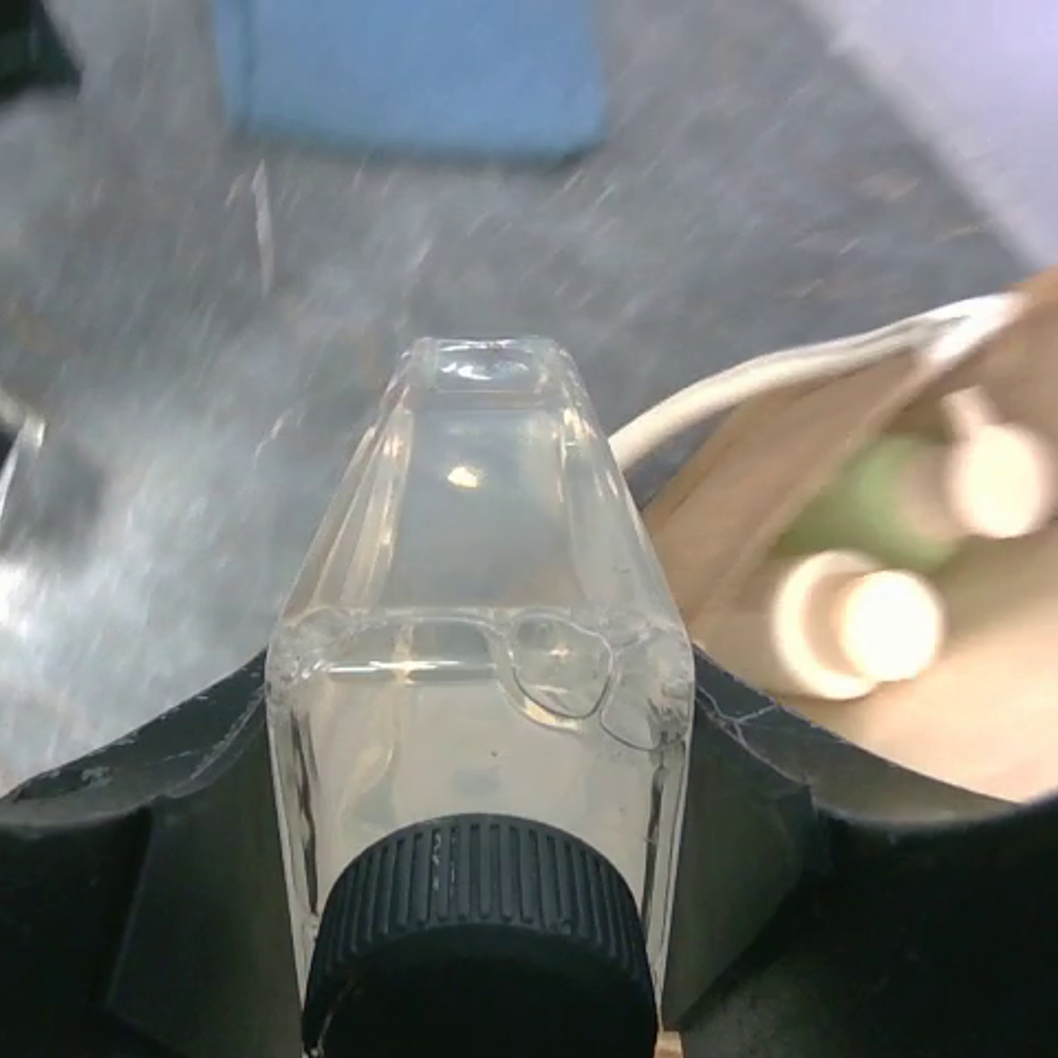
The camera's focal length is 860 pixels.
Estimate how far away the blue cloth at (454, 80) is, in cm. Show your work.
Actual span ≈ 21.4 cm
Opposite edges: (221, 80), (600, 80)
Span in pixels = 600 - 221 = 379 px
Distance = focal length * actual span / span in pixels = 860 * 21.4 / 379 = 48.6 cm
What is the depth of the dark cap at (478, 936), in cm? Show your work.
Actual span ≈ 3.3 cm
Opposite edges: (318, 936), (642, 936)
Span in pixels = 642 - 318 = 324 px
Distance = focal length * actual span / span in pixels = 860 * 3.3 / 324 = 8.8 cm
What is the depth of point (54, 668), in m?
0.435
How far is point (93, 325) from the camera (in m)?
0.456
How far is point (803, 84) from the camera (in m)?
0.568
